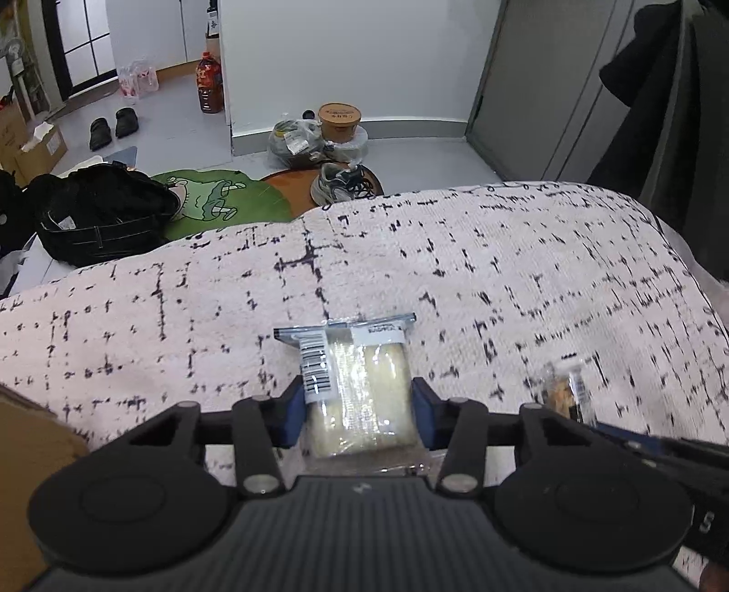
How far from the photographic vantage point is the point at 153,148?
1079 mm

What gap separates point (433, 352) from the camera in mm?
182

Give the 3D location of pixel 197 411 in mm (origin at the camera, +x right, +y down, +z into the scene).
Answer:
(-48, 31, 87)

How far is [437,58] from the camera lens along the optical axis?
3.125ft

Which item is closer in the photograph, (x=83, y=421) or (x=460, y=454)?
(x=460, y=454)

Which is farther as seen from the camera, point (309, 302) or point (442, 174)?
point (442, 174)

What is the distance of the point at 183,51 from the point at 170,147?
1.077 meters

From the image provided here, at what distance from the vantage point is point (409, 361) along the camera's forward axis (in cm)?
17.9

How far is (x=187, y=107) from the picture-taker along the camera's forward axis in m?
1.268

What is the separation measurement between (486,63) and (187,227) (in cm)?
118.9

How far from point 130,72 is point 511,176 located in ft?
6.837

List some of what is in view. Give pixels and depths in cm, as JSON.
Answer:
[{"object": "black bag", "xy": [100, 210], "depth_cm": 62.5}, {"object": "brown tub", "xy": [340, 119], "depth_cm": 92.7}, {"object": "green mat", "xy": [223, 201], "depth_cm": 90.6}, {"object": "red bottle", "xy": [210, 82], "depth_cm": 109.1}, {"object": "tied plastic bag", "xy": [292, 141], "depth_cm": 90.9}, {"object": "sneaker", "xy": [342, 182], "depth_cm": 80.6}]

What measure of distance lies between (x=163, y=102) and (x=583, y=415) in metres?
1.993

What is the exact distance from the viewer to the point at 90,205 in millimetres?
602

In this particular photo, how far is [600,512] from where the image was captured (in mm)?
42

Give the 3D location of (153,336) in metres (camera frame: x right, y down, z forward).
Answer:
(-0.125, 0.019, 0.176)

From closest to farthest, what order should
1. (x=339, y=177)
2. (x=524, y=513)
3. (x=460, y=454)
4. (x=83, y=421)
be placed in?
(x=524, y=513), (x=460, y=454), (x=83, y=421), (x=339, y=177)

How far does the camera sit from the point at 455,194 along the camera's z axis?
255mm
